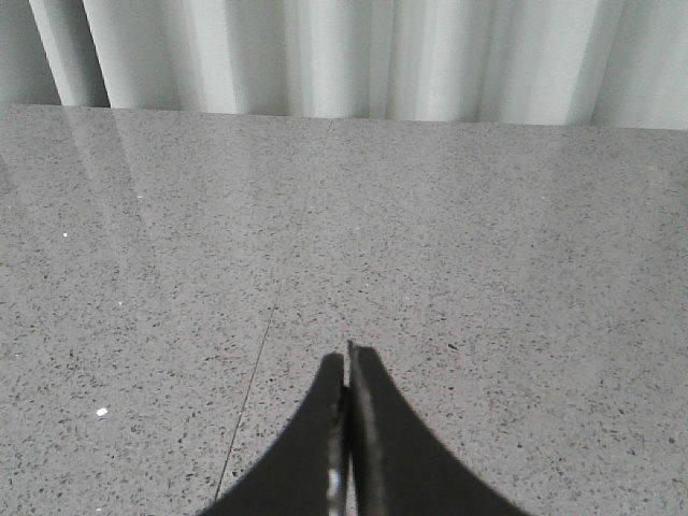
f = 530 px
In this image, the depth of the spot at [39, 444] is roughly 11.3 inches.
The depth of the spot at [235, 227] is 17.8 inches.
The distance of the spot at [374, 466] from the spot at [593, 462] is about 10.1 inches.
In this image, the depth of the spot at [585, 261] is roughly 16.4 inches.
